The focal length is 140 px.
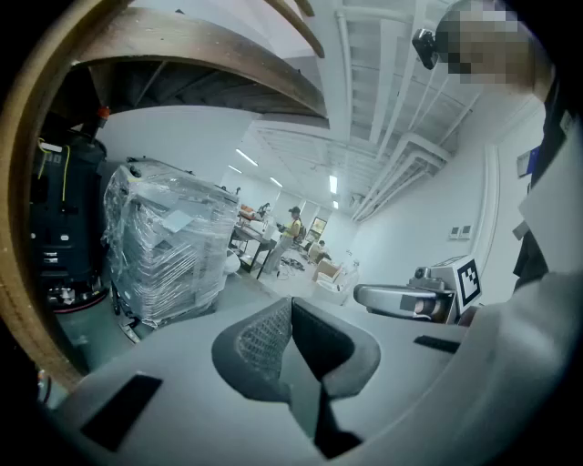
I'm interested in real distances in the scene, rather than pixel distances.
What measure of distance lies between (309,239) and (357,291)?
465.6 centimetres

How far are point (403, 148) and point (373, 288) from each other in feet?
5.642

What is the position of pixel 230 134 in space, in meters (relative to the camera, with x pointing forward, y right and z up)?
(1.773, -0.931, 1.496)

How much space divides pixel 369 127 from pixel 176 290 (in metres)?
2.495

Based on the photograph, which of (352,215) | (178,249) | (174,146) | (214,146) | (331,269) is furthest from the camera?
(352,215)

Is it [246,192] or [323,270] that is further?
[246,192]

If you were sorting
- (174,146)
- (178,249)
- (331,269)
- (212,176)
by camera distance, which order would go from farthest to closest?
1. (331,269)
2. (212,176)
3. (174,146)
4. (178,249)

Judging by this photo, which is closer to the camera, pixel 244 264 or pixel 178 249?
pixel 178 249

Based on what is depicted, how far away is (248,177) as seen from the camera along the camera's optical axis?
457.7 centimetres

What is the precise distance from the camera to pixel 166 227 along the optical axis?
463 millimetres

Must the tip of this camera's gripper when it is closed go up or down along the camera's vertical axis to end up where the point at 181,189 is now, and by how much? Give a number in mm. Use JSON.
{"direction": "up", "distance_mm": 227}

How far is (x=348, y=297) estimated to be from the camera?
239.0 cm

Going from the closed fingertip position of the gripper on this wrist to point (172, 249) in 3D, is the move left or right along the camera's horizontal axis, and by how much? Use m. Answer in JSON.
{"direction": "left", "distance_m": 0.556}

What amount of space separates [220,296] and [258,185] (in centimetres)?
398.4

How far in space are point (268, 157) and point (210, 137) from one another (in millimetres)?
2600

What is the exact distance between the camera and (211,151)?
1.663m

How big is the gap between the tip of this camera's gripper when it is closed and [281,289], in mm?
2662

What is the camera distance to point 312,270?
14.038 ft

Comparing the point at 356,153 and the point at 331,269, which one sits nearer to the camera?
the point at 356,153

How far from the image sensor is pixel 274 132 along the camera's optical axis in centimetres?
255.5

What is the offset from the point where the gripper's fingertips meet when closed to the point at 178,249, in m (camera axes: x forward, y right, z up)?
(0.434, -0.546, -0.038)

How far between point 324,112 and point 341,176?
203.1cm

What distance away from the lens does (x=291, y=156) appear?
10.982 ft

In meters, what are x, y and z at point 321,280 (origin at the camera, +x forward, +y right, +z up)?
(2.895, 0.658, -1.106)

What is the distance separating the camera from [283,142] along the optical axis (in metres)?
2.817

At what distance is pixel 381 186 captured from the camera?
219.2 centimetres

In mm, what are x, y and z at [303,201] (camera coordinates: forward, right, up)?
(4538, 420, 981)
